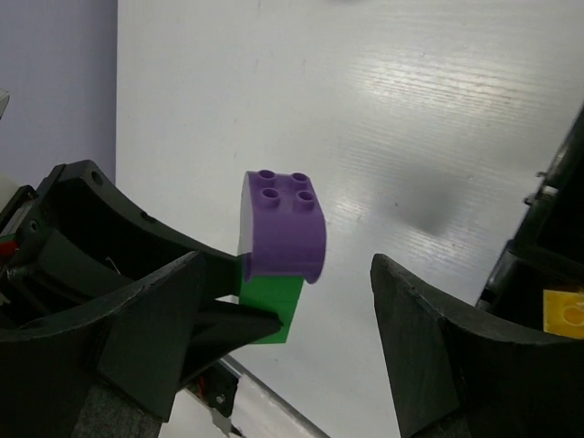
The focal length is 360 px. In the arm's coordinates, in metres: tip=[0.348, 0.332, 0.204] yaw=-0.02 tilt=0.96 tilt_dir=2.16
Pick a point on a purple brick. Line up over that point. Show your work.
Purple brick: pixel (283, 233)
Going straight down, the gripper lands at: (295, 258)
Error right in the image ≈ -0.003 m
Error up in the image ≈ 0.012 m
Image right, in the arm's axes = (cos(yaw), sin(yaw)) = (cos(-0.02), sin(-0.02)) = (1.000, -0.020)
Image up, in the arm's axes = (-sin(yaw), cos(yaw)) = (0.020, 1.000)
Move = error right × image right + error up × image up = -0.003 × (1.000, -0.020) + 0.012 × (0.020, 1.000) = (-0.003, 0.012) m
New position = tip + move = (0.348, 0.332) + (-0.003, 0.012) = (0.345, 0.344) m
Distance to move = √((-0.003)² + 0.012²) = 0.012 m
Lined up already (within 0.02 m)? 0.012 < 0.02, so yes
